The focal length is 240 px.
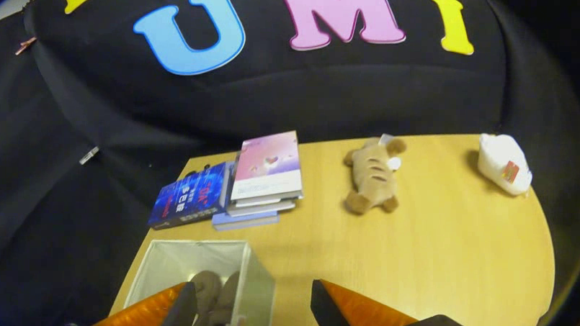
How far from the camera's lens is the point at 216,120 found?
81.1 centimetres

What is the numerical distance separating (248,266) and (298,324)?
0.187 meters

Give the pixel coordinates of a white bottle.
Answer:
(503, 163)

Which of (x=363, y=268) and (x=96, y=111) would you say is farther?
(x=96, y=111)

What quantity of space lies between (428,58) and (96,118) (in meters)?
1.297

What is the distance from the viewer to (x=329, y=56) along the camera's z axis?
63.0cm

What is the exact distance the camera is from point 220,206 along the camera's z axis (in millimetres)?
543

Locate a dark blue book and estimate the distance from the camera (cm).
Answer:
(191, 195), 60.7 cm

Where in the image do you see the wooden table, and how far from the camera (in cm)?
[436, 263], 36.1 cm

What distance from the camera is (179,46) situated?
1.961 feet

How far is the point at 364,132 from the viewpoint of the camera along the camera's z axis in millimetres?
807

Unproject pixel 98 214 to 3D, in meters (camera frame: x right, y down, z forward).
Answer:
(-0.817, 0.229, 0.747)

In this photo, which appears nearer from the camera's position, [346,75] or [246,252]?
[246,252]

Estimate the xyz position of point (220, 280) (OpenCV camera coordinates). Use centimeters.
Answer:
(-13.2, 26.5, 39.8)

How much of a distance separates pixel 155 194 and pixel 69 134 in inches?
22.04

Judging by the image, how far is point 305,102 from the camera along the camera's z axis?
746mm

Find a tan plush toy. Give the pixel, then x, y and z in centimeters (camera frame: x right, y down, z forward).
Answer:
(372, 173), at (19.3, 2.2, 52.6)

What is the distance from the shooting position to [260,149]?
2.170 feet

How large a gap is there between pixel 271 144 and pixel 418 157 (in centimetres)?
43.7

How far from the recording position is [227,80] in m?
0.694

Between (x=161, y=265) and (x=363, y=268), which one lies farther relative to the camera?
(x=363, y=268)
